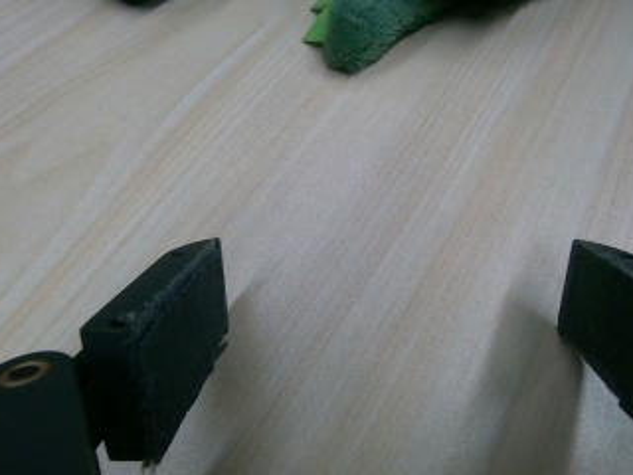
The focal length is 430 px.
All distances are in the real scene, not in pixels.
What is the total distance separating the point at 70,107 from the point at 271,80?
0.212 ft

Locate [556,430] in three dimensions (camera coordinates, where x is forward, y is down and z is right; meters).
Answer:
(0.088, 0.042, 0.052)

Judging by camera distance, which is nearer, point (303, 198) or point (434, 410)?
point (434, 410)

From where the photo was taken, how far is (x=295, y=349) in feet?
0.33

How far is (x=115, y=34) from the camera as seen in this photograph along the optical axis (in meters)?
0.16

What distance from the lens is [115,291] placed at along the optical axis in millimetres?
112

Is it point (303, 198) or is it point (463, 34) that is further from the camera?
point (463, 34)

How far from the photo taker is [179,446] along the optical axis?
0.309 feet

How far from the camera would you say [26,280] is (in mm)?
116

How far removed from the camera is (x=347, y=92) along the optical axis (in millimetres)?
139

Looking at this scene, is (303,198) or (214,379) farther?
(303,198)

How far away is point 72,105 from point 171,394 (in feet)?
0.38

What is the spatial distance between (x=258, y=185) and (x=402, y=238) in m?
0.04

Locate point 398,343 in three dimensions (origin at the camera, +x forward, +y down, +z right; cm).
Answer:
(10.0, 2.5, 2.0)

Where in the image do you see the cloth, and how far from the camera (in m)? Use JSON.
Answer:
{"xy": [357, 34], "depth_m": 0.135}

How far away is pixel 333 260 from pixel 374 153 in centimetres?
3.7

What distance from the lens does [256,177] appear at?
0.13 m

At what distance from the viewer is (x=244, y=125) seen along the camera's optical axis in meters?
0.14
